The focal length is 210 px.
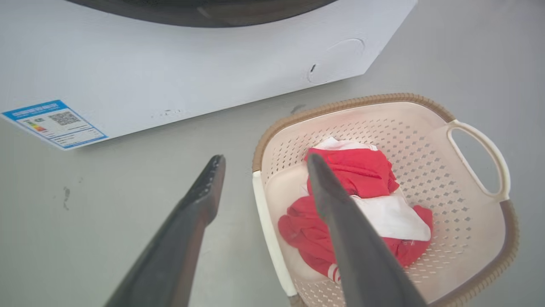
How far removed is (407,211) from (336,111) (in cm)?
20.5

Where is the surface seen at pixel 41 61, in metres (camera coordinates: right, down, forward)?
(-0.244, -0.089, 0.207)

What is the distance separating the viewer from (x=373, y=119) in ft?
1.10

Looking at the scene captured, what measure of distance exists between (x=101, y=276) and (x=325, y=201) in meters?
0.40

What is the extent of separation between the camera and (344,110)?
0.30m

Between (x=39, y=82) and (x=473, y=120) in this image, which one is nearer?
(x=39, y=82)

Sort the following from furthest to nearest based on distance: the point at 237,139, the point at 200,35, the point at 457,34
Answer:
the point at 457,34 > the point at 237,139 > the point at 200,35

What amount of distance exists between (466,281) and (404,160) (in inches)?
8.06

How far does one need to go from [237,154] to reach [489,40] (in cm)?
92.3

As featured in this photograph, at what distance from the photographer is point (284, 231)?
328 millimetres

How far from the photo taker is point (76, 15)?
0.605 ft

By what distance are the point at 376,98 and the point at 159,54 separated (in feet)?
0.96

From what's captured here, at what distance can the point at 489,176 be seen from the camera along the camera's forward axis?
0.44m

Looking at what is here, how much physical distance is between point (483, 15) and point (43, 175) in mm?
1378

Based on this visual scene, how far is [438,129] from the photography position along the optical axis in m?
0.31

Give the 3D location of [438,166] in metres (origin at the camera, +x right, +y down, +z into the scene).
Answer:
(0.260, 0.033, 0.323)

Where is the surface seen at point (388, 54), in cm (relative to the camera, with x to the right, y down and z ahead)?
(32.1, -25.3, 57.6)

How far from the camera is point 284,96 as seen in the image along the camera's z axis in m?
0.47

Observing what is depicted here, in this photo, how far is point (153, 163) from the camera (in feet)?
1.26

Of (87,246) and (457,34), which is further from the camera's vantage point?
(457,34)

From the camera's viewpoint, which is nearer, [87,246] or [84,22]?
[84,22]

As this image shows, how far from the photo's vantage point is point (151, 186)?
368 mm

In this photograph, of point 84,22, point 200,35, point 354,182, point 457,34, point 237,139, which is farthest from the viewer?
point 457,34
